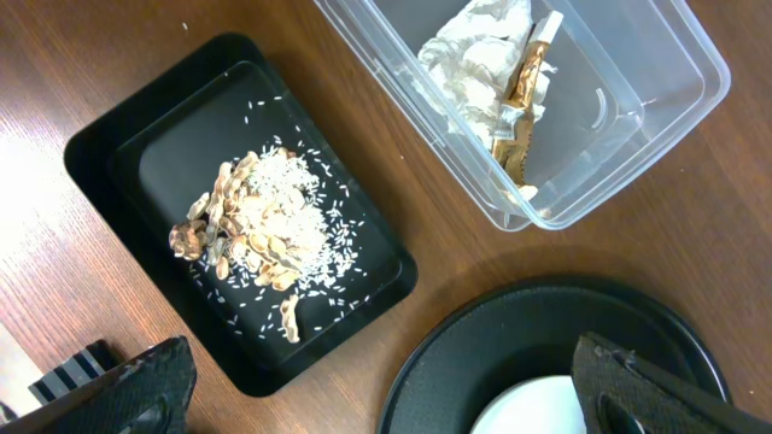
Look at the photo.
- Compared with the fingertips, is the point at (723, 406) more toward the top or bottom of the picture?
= bottom
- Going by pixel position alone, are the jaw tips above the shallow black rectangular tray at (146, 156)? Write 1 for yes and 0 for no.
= 0
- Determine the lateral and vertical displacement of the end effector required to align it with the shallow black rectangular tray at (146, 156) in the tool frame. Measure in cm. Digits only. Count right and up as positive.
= [-22.0, -3.5]
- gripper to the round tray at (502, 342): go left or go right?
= right
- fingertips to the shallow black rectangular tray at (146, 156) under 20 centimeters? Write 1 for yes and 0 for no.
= 0
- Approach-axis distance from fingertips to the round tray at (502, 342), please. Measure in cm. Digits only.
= 22.1
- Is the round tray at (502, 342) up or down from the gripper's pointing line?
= down
